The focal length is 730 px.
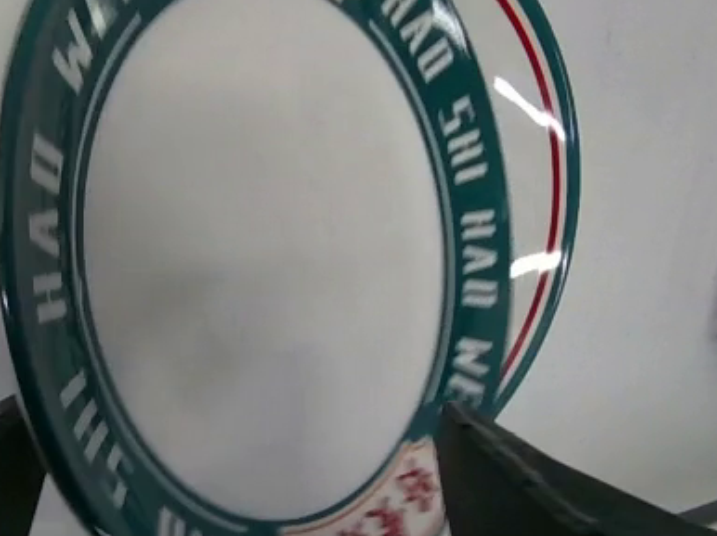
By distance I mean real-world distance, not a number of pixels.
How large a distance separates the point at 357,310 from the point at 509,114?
8.5 cm

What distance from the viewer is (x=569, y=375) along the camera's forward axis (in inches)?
13.47

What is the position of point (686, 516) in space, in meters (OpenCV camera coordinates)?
(0.185, 0.142, 0.425)

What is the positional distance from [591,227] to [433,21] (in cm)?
13.5

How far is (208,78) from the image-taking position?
0.213 m

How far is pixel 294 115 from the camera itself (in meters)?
0.231

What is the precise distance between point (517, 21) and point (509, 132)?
36mm

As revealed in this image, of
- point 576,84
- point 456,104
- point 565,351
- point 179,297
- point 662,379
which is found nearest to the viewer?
point 179,297

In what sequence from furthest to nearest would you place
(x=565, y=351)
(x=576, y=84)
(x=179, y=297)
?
(x=565, y=351)
(x=576, y=84)
(x=179, y=297)

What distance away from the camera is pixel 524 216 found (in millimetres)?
276

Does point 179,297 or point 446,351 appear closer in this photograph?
point 179,297

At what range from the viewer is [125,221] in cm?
20.5

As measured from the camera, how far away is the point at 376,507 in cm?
23.7

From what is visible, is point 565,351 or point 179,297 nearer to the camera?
point 179,297

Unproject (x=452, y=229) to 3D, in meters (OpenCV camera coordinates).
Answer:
(0.033, -0.013, 0.269)

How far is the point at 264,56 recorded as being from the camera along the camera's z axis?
221 mm

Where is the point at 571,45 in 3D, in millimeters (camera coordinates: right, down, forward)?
(83, -87, 308)

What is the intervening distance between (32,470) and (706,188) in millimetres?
344

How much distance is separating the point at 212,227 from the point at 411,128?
78mm

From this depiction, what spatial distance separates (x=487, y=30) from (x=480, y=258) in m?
0.077

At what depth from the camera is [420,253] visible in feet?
0.875

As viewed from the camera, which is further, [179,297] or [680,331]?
[680,331]

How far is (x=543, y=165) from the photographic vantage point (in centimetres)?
27.3
